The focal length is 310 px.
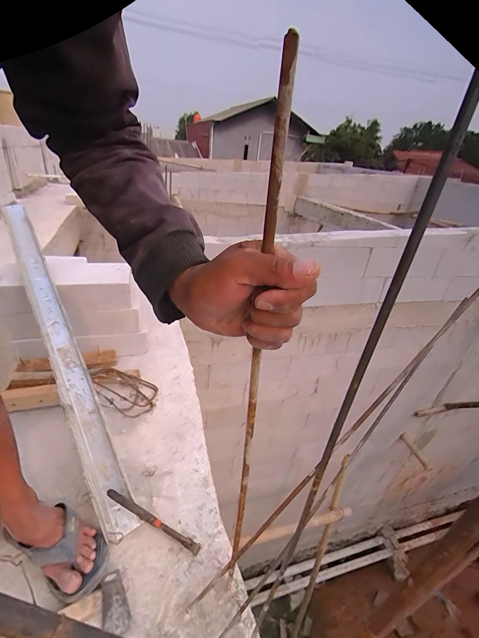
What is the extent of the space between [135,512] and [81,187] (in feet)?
2.08

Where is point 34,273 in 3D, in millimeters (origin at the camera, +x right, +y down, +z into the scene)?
(-647, -143, 975)

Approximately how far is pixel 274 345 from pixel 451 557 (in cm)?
16.2

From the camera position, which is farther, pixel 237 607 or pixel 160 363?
pixel 160 363

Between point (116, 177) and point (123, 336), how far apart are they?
0.93 m

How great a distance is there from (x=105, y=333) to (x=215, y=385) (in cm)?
110.9

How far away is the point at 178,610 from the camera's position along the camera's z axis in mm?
556

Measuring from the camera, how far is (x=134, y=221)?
0.954 feet

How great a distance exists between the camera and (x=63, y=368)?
0.83 m

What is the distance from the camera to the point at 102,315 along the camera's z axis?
114.3cm

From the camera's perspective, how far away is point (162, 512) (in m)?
0.70

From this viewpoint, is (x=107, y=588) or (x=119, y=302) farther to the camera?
(x=119, y=302)

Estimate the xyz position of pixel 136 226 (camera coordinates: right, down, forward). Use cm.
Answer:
(-9.7, -8.7, 29.0)

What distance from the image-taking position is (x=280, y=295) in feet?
0.72

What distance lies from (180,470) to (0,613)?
470 millimetres

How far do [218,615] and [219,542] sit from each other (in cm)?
11.8

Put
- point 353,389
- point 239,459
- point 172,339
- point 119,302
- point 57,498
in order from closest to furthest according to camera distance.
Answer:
point 353,389
point 57,498
point 119,302
point 172,339
point 239,459

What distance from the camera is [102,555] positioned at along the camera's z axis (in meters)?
0.60

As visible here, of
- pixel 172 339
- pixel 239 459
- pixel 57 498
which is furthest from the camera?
pixel 239 459

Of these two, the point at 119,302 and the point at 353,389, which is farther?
the point at 119,302

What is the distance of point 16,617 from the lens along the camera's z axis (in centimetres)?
35.2

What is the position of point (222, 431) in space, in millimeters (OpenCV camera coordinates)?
(-140, 920, 2539)

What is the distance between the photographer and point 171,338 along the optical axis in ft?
4.25
